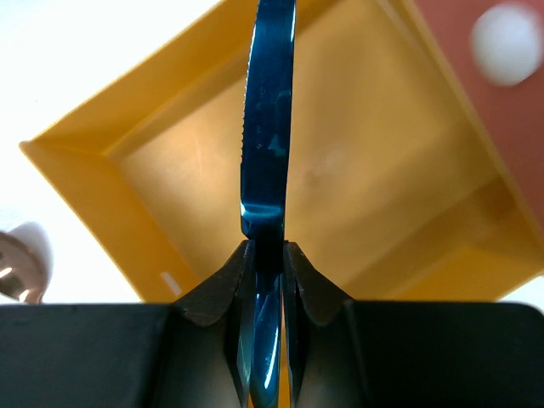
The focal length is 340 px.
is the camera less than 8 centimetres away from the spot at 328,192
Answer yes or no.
no
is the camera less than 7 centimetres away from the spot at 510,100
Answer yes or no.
no
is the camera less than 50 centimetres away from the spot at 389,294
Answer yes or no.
yes
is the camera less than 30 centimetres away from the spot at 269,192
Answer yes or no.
yes
